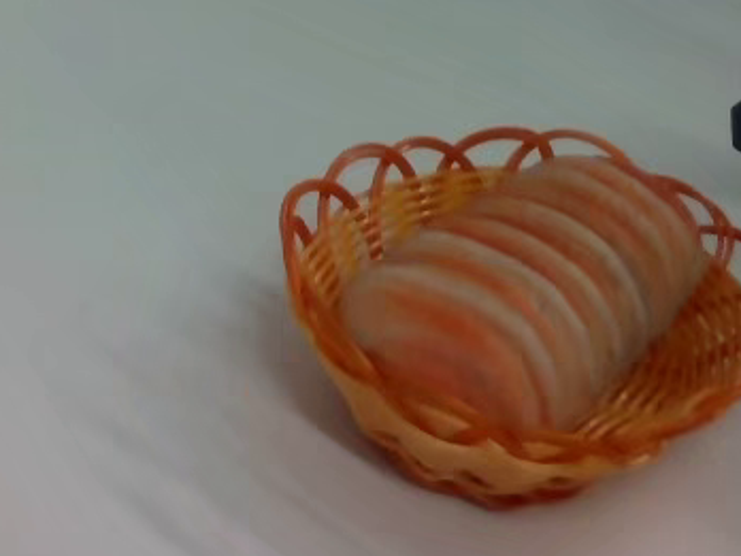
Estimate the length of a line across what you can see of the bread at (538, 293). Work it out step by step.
Physical size ≈ 6.1 cm
Opposite edges: (456, 211), (620, 375)
Apparent size = √((620 − 456)² + (375 − 211)²) = 232 px
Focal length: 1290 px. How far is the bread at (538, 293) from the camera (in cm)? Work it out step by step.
Distance from the camera = focal length × physical size ÷ apparent size = 1290 × 6.1 ÷ 232 = 33.9 cm
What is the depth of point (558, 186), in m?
0.38
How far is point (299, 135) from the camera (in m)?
0.48
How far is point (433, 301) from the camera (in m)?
0.32
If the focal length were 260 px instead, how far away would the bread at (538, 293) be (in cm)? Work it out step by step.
Distance from the camera = focal length × physical size ÷ apparent size = 260 × 6.1 ÷ 232 = 6.8 cm
